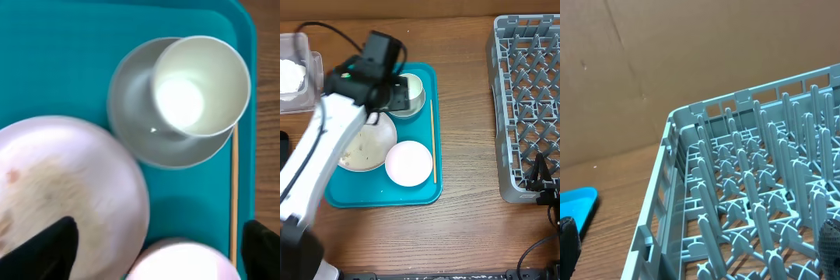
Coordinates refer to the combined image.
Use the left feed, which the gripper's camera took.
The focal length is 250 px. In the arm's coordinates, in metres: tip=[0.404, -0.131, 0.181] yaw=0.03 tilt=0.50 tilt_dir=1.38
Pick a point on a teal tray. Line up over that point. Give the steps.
Teal tray: pixel (67, 70)
Going straight down, the gripper lands at: (141, 179)
Error right in the picture ≈ -0.080 m
Error up in the picture ≈ 0.112 m
Picture right, in the arm's axes = (cos(yaw), sin(yaw)) = (cos(0.03), sin(0.03)) = (1.000, 0.030)
Picture up, in the arm's axes = (-sin(yaw), cos(yaw)) = (-0.030, 1.000)
Move = error right · picture right + error up · picture up = -0.080 · (1.000, 0.030) + 0.112 · (-0.030, 1.000) = (-0.083, 0.110) m
New position = tip + move = (0.404, -0.131) + (-0.083, 0.110) = (0.321, -0.021) m
Distance to move = √((-0.083)² + 0.110²) = 0.138 m
Already lined up (within 0.02 m)? 0.138 ≥ 0.02, so no
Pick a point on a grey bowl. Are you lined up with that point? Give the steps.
Grey bowl: pixel (137, 128)
Going straight down, the gripper lands at: (141, 179)
Error right in the picture ≈ -0.004 m
Error up in the picture ≈ 0.052 m
Picture right, in the arm's axes = (cos(yaw), sin(yaw)) = (cos(0.03), sin(0.03)) = (1.000, 0.030)
Picture up, in the arm's axes = (-sin(yaw), cos(yaw)) = (-0.030, 1.000)
Move = error right · picture right + error up · picture up = -0.004 · (1.000, 0.030) + 0.052 · (-0.030, 1.000) = (-0.006, 0.052) m
New position = tip + move = (0.404, -0.131) + (-0.006, 0.052) = (0.398, -0.079) m
Distance to move = √((-0.006)² + 0.052²) = 0.052 m
Lined up (within 0.02 m)? 0.052 ≥ 0.02, so no
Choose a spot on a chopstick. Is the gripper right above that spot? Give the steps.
Chopstick: pixel (233, 193)
Going straight down, the gripper lands at: (141, 179)
Error right in the picture ≈ 0.104 m
Error up in the picture ≈ -0.019 m
Picture right, in the arm's axes = (cos(yaw), sin(yaw)) = (cos(0.03), sin(0.03)) = (1.000, 0.030)
Picture up, in the arm's axes = (-sin(yaw), cos(yaw)) = (-0.030, 1.000)
Move = error right · picture right + error up · picture up = 0.104 · (1.000, 0.030) + (-0.019) · (-0.030, 1.000) = (0.105, -0.016) m
New position = tip + move = (0.404, -0.131) + (0.105, -0.016) = (0.509, -0.147) m
Distance to move = √(0.105² + (-0.016)²) = 0.106 m
Lined up (within 0.02 m)? 0.106 ≥ 0.02, so no
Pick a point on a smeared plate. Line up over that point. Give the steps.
Smeared plate: pixel (48, 193)
Going straight down, the gripper lands at: (141, 179)
Error right in the picture ≈ -0.095 m
Error up in the picture ≈ -0.016 m
Picture right, in the arm's axes = (cos(yaw), sin(yaw)) = (cos(0.03), sin(0.03)) = (1.000, 0.030)
Picture up, in the arm's axes = (-sin(yaw), cos(yaw)) = (-0.030, 1.000)
Move = error right · picture right + error up · picture up = -0.095 · (1.000, 0.030) + (-0.016) · (-0.030, 1.000) = (-0.095, -0.019) m
New position = tip + move = (0.404, -0.131) + (-0.095, -0.019) = (0.309, -0.150) m
Distance to move = √((-0.095)² + (-0.019)²) = 0.097 m
Already lined up (within 0.02 m)? 0.097 ≥ 0.02, so no
